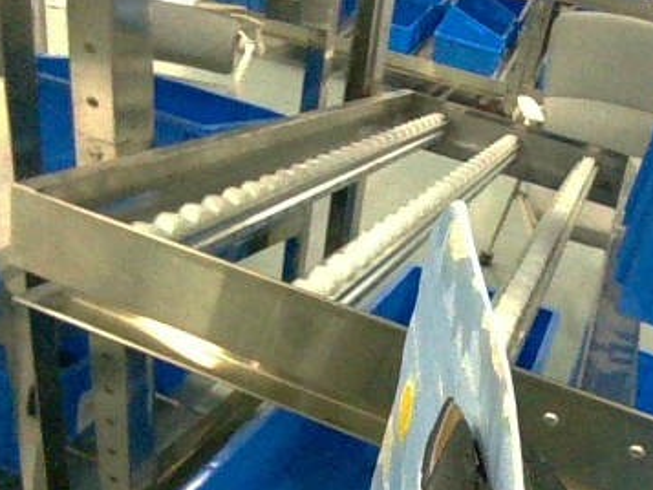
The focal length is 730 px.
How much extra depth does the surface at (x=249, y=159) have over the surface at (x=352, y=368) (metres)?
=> 0.386 meters
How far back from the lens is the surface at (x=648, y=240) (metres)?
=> 0.565 meters
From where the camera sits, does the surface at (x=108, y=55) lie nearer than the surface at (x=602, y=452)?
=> no
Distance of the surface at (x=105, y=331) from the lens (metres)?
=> 0.622 meters
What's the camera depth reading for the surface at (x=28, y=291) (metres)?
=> 0.662 meters
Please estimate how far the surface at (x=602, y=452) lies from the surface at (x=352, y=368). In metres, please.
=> 0.183 meters
